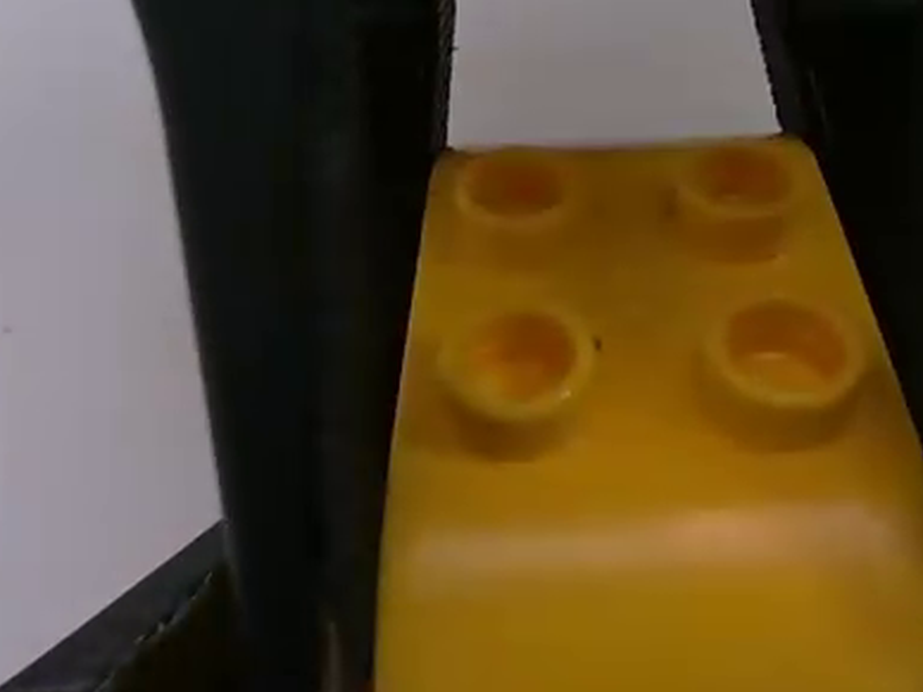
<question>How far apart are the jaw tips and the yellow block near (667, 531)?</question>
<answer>0.047 m</answer>
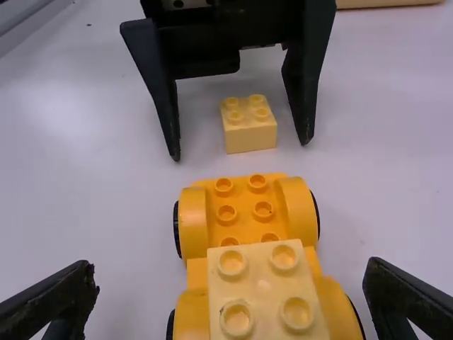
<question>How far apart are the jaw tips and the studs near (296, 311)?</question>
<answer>0.027 m</answer>
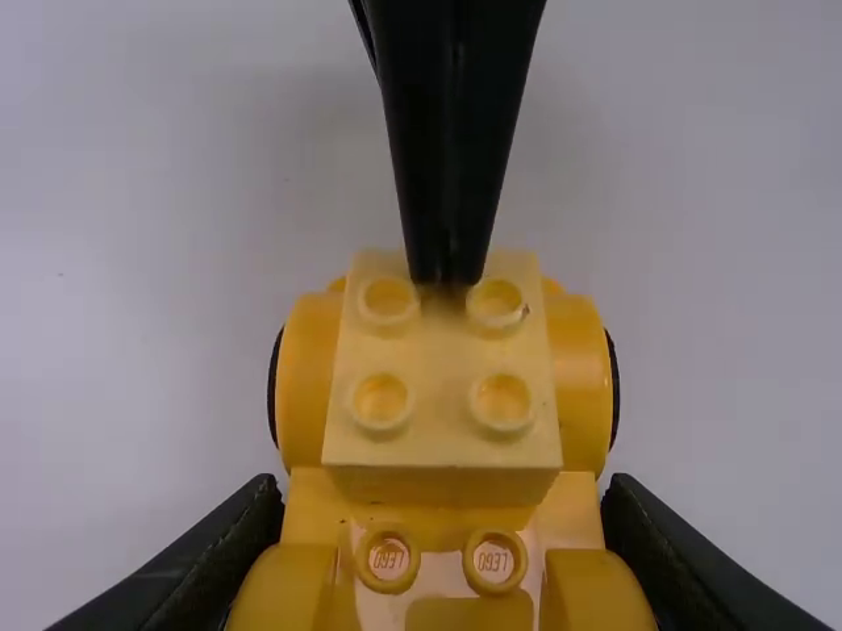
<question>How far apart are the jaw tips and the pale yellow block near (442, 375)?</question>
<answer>0.033 m</answer>
